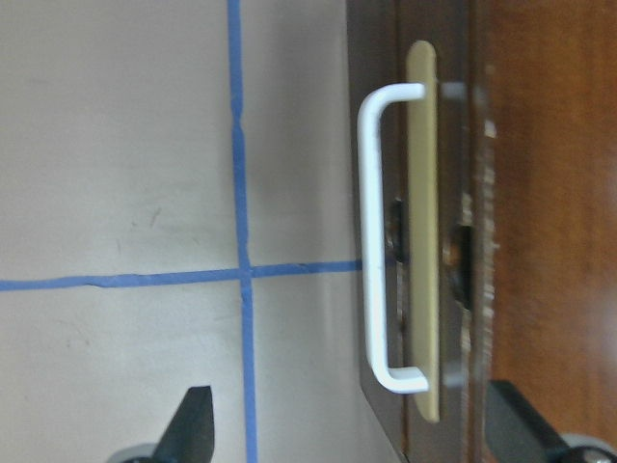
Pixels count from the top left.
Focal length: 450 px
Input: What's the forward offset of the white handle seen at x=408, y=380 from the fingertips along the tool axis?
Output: 92 millimetres
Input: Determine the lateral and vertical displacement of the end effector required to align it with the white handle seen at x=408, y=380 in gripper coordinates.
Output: right by 42 millimetres / down by 37 millimetres
